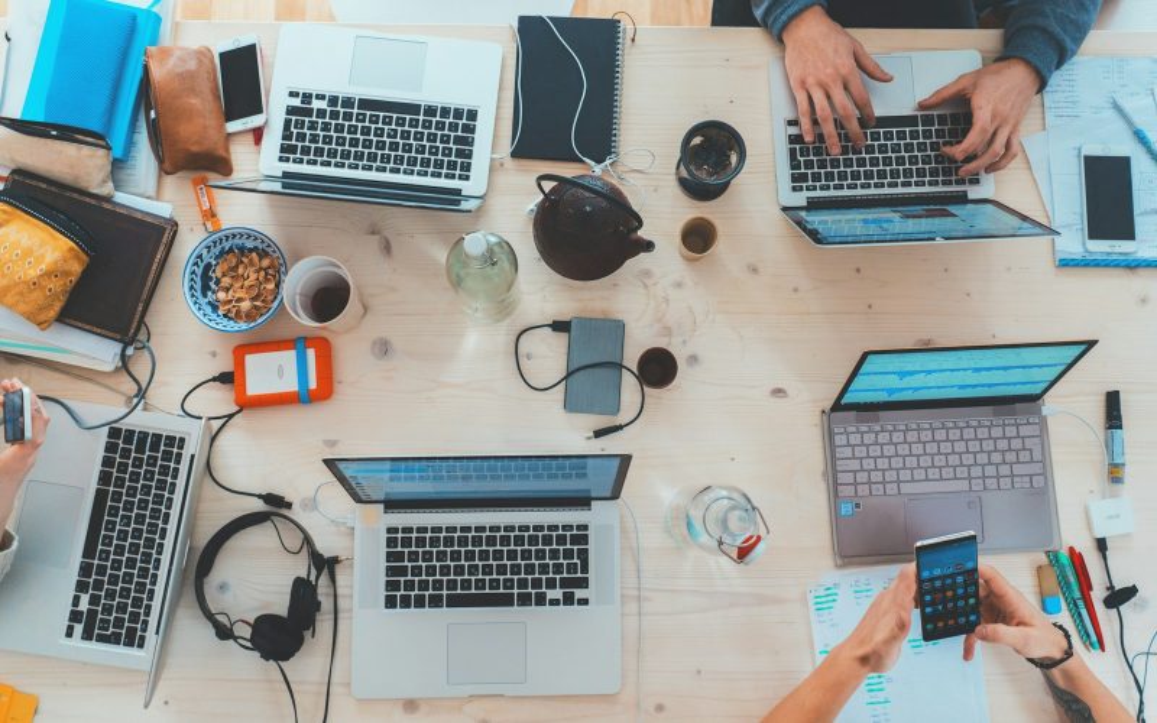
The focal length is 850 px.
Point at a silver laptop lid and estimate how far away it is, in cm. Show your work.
Position in the image: (482, 480)
Opposite edges: (340, 480), (624, 477)
Size in pixels = √((624 − 340)² + (480 − 477)²) = 284 px
True size ≈ 35.5 cm
Depth = focal length × true size / size in pixels = 850 × 35.5 / 284 = 106.2 cm
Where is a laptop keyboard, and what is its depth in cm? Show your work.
Position in the image: (126, 540)
Opposite edges: (106, 641), (149, 433)
Size in pixels = √((149 − 106)² + (641 − 433)²) = 212 px
True size ≈ 27.7 cm
Depth = focal length × true size / size in pixels = 850 × 27.7 / 212 = 111.1 cm
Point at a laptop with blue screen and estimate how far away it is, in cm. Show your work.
Position in the image: (486, 576)
Opposite edges: (356, 576), (616, 573)
Size in pixels = √((616 − 356)² + (576 − 573)²) = 260 px
True size ≈ 34.5 cm
Depth = focal length × true size / size in pixels = 850 × 34.5 / 260 = 112.8 cm
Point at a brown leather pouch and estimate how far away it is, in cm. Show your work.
Position in the image: (185, 110)
Opposite edges: (169, 46), (200, 169)
Size in pixels = √((200 − 169)² + (169 − 46)²) = 127 px
True size ≈ 17.3 cm
Depth = focal length × true size / size in pixels = 850 × 17.3 / 127 = 115.8 cm
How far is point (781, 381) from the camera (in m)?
1.205
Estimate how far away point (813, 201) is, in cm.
121.9
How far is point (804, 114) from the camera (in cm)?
121.0
